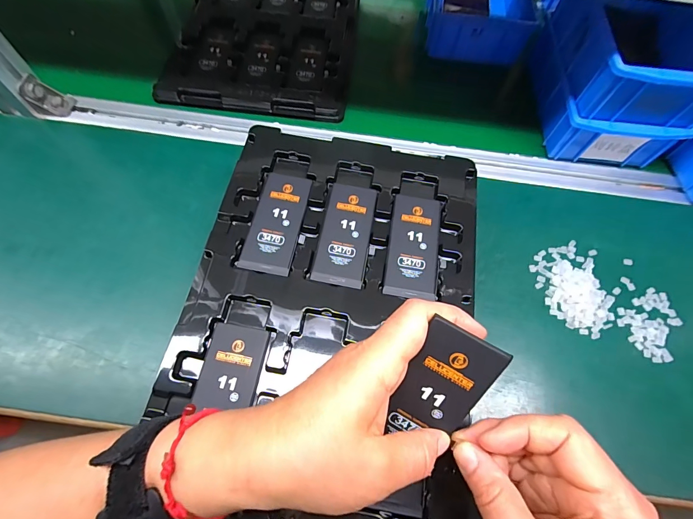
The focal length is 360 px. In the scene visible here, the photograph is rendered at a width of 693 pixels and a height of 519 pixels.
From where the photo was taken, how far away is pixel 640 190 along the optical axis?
420 mm

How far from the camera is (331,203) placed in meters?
0.326

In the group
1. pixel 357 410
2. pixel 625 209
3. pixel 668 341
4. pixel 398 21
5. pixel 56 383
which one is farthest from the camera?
pixel 398 21

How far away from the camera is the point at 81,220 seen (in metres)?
0.362

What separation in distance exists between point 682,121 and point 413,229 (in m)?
0.307

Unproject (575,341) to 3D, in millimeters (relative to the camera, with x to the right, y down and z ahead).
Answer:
(215, 78, 335)

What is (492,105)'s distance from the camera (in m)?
0.546

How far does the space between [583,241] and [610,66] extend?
16.6 centimetres

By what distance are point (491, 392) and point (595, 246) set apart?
0.648 feet

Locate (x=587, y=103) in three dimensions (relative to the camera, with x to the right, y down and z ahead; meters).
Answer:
(0.243, -0.158, 0.360)

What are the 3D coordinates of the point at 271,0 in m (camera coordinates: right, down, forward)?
(-0.106, -0.368, 0.506)

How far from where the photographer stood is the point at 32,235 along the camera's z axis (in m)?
0.350

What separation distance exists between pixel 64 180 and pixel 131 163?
2.83 inches

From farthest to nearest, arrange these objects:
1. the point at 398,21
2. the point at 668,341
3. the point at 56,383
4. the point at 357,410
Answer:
the point at 398,21, the point at 668,341, the point at 56,383, the point at 357,410

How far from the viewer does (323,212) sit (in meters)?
0.322

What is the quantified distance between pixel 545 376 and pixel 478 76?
0.429 m

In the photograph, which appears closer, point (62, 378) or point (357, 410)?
point (357, 410)

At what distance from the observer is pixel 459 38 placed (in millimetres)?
460

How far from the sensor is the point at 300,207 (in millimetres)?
324

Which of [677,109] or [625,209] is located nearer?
[677,109]

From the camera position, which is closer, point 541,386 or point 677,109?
point 541,386

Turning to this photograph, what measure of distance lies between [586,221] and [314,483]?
38.9 centimetres

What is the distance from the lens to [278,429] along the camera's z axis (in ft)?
0.531
